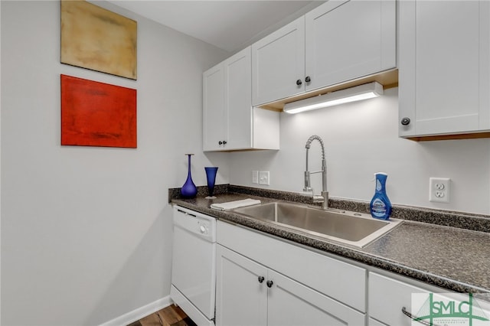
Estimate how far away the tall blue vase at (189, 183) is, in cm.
197.4
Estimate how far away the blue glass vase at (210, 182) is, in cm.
208.8
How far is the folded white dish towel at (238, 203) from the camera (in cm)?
163.3
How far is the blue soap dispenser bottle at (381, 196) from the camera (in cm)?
127.6
